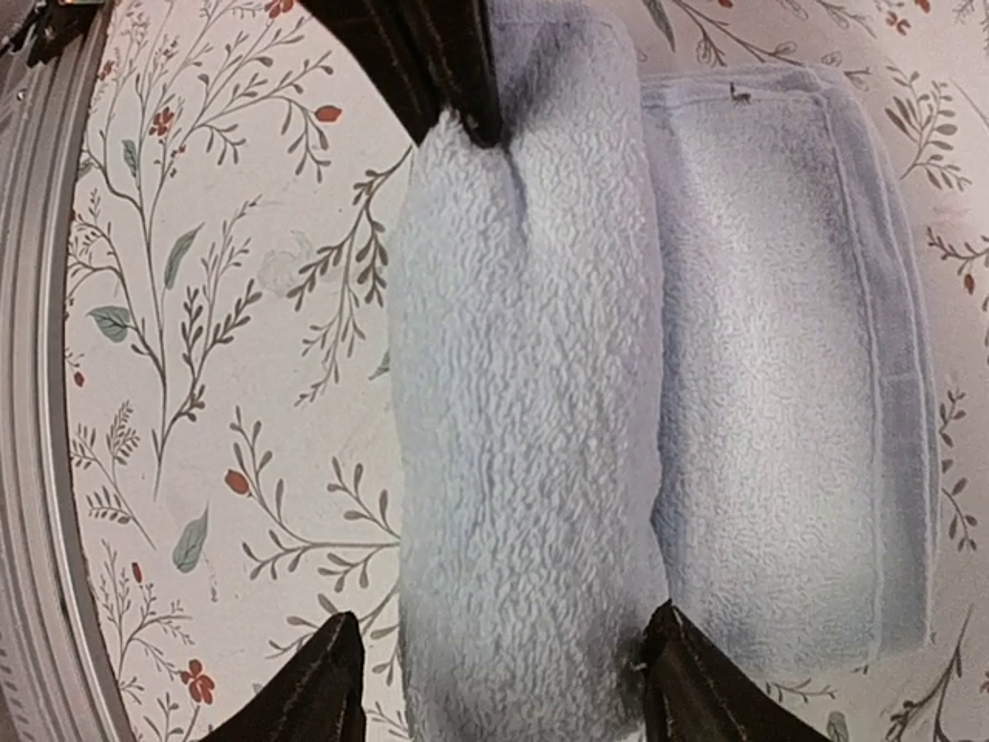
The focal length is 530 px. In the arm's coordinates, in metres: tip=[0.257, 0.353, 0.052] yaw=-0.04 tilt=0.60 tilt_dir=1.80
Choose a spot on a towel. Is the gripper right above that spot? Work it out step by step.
Towel: at (795, 518)
Spot straight below the gripper: (503, 636)
Offset right in the picture ≈ 0.073 m
Offset up in the picture ≈ 0.014 m
Picture right, in the arm's axes = (cos(yaw), sin(yaw)) = (cos(-0.04), sin(-0.04)) = (0.999, -0.040)
Picture up, in the arm's axes = (-sin(yaw), cos(yaw)) = (0.040, 0.999)
Move = offset right · picture right + offset up · picture up = 0.073 · (0.999, -0.040) + 0.014 · (0.040, 0.999) = (0.073, 0.011) m
Goal = tip + move = (0.257, 0.353) + (0.073, 0.011) = (0.330, 0.364) m
Distance to move = √(0.073² + 0.011²) = 0.074 m
Lined up (within 0.02 m)? 0.074 ≥ 0.02, so no
